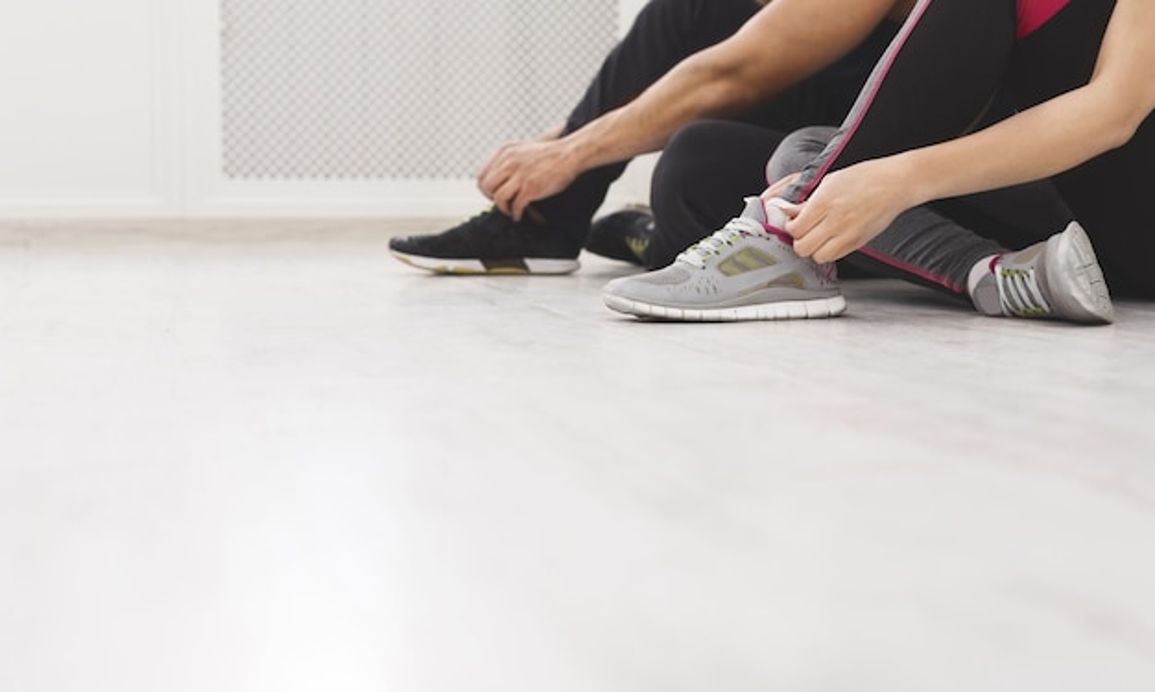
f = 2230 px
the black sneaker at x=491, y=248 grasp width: 0.09 m
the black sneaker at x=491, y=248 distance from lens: 3.23 m
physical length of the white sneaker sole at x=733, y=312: 0.27 m
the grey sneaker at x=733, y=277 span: 0.26 m
